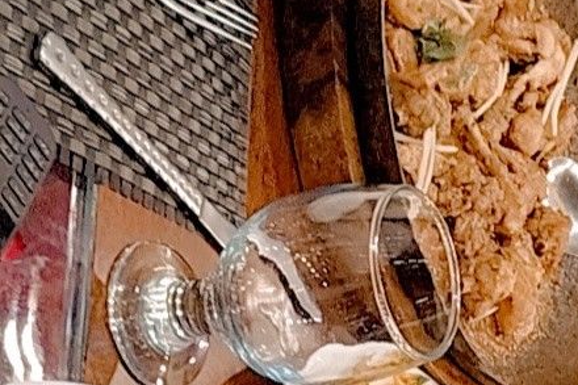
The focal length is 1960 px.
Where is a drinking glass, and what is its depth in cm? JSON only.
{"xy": [296, 293], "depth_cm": 83.5}
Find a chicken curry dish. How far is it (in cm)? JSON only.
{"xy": [480, 91], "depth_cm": 105.7}
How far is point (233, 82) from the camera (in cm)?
92.6
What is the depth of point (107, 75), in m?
0.856
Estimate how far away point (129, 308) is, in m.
0.852
